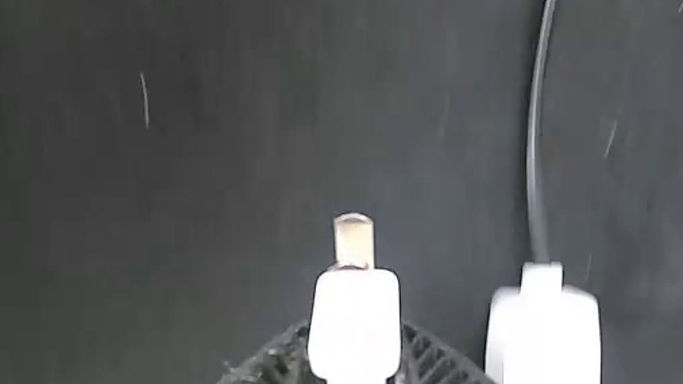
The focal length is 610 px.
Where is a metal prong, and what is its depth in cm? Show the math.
Position in the image: (352, 240)
Opposite edges: (354, 213), (354, 266)
Apparent size = 266 - 213 = 53 px
True size ≈ 1.0 cm
Depth = focal length · true size / apparent size = 610 · 1.0 / 53 = 11.5 cm
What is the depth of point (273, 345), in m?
0.115
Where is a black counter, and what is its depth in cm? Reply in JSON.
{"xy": [139, 143], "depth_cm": 15.7}
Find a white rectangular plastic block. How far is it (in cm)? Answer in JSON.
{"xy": [544, 361], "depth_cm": 17.6}
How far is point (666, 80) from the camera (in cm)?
18.5
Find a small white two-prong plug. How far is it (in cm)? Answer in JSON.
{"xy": [355, 313], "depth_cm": 11.5}
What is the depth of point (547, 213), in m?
0.185
